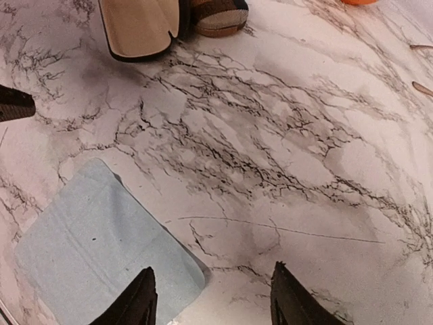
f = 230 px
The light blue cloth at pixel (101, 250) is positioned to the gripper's left.
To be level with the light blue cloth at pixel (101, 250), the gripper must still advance 53 millimetres.
